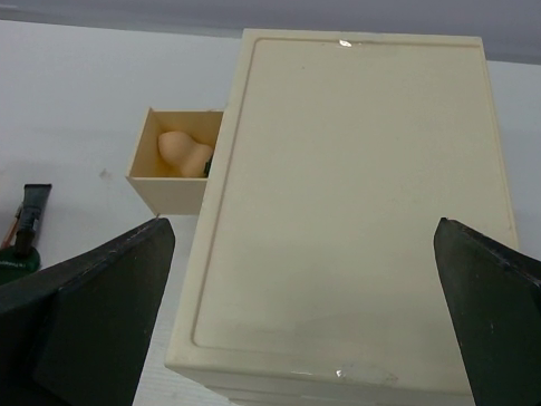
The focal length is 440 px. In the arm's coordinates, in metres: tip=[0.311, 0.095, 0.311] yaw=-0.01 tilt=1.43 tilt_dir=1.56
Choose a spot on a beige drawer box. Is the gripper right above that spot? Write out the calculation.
Beige drawer box: pixel (357, 137)
Where the gripper would land: (308, 298)
Offset right in the image: about 0.031 m
Offset up in the image: about 0.096 m
Image right, in the arm's axes = (cos(yaw), sin(yaw)) = (cos(-0.01), sin(-0.01)) = (1.000, -0.010)
Image up, in the arm's axes = (-sin(yaw), cos(yaw)) = (0.010, 1.000)
Move = offset right * image right + offset up * image up = 0.031 * (1.000, -0.010) + 0.096 * (0.010, 1.000) = (0.032, 0.096) m
New position = tip + move = (0.311, 0.095) + (0.032, 0.096) = (0.343, 0.191) m
Length of the move = sqrt(0.032^2 + 0.096^2) = 0.101 m
Lined up (within 0.02 m)? 0.101 >= 0.02, so no
